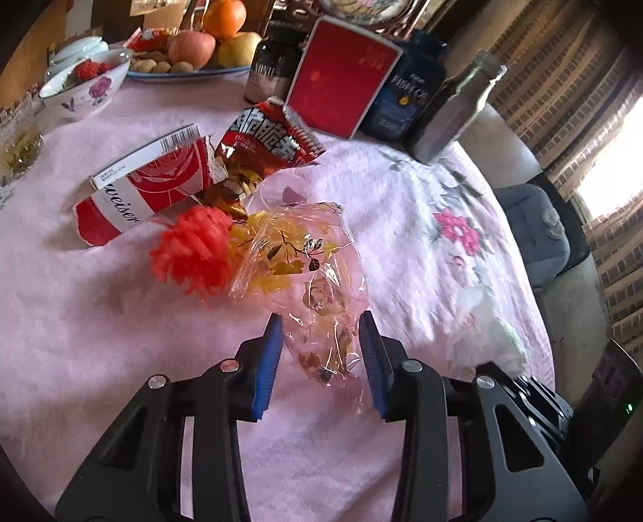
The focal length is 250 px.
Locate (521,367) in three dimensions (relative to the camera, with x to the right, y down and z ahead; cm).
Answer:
(14.9, 8.3, 12.6)

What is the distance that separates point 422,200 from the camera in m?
0.285

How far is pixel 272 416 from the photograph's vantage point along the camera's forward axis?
12.6cm

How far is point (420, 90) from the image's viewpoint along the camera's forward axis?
0.248 m

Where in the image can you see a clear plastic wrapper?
[310, 273]

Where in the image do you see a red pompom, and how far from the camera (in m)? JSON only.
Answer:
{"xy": [191, 251], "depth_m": 0.122}

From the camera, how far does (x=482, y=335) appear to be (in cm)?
13.8

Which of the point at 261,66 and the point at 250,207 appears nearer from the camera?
the point at 250,207

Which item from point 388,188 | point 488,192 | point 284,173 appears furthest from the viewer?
point 488,192

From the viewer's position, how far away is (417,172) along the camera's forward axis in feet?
1.057

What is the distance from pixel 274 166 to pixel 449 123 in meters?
0.283

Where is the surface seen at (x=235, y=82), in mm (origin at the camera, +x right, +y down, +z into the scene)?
(-129, -259, 285)

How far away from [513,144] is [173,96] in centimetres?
131.0

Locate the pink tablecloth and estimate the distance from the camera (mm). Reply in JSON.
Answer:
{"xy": [121, 341], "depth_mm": 110}

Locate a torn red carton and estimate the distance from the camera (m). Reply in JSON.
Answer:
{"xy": [145, 189], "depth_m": 0.126}

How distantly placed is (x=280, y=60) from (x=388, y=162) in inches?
7.44

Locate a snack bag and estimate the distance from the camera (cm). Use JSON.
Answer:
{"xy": [269, 141], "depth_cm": 17.1}

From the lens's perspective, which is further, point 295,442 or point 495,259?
point 495,259

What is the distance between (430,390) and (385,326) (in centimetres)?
12.6

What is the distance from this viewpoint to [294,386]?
0.462ft

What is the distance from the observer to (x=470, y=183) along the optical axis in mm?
367

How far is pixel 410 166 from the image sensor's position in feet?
1.047
